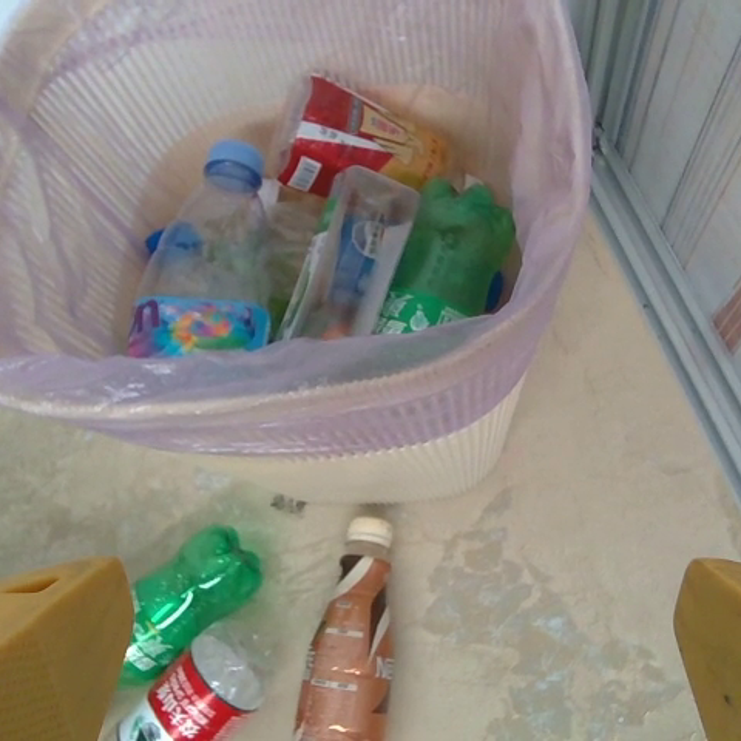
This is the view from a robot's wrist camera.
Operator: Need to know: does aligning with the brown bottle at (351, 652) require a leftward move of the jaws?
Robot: Yes.
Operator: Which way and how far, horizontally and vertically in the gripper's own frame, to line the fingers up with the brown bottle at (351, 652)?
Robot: In the gripper frame, pointing the fingers straight at the brown bottle at (351, 652) calls for a shift of 3.2 centimetres to the left and 25.9 centimetres down.
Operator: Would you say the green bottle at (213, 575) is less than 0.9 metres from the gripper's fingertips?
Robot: Yes.
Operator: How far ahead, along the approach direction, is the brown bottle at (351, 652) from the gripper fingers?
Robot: 19.1 centimetres along the approach axis.
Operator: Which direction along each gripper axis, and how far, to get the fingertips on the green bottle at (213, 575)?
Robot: Shift 13.0 centimetres to the left, 24.3 centimetres down and 23.7 centimetres forward.
